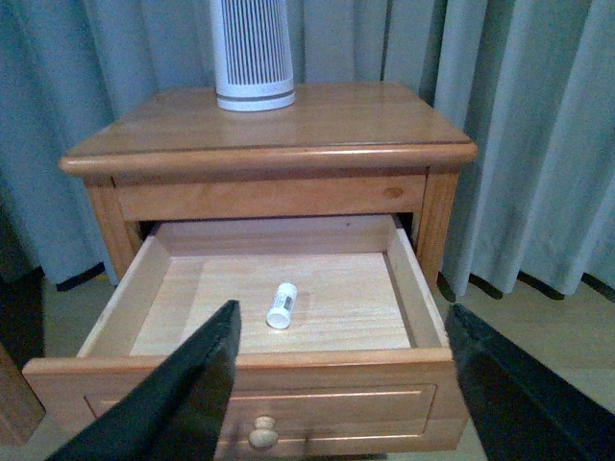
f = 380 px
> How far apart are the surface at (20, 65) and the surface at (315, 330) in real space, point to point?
0.753 m
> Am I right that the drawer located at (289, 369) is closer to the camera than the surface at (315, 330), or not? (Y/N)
Y
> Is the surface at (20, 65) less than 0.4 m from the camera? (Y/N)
N
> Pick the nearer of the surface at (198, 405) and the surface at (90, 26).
The surface at (198, 405)
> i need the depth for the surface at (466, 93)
0.736 m
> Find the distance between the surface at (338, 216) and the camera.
0.545 m
